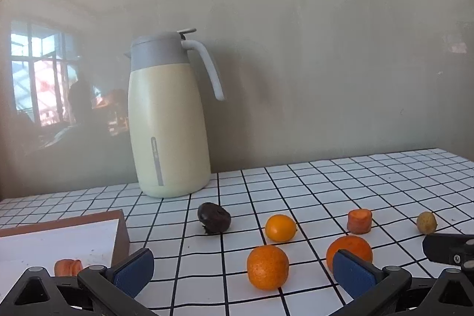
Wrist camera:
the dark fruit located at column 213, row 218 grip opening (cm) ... 3.4
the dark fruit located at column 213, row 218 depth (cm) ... 32.0
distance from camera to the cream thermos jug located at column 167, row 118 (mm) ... 412
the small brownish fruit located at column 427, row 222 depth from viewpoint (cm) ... 26.3
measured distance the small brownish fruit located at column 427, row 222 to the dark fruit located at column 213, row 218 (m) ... 0.250
